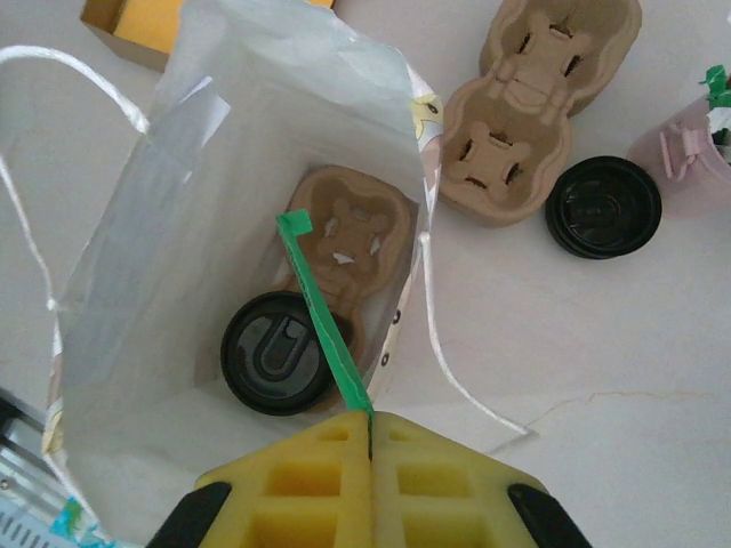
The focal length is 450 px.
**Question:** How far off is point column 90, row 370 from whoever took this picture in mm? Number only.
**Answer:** 199

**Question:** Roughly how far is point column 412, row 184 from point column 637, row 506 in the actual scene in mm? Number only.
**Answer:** 359

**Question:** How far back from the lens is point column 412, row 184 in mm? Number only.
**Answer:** 345

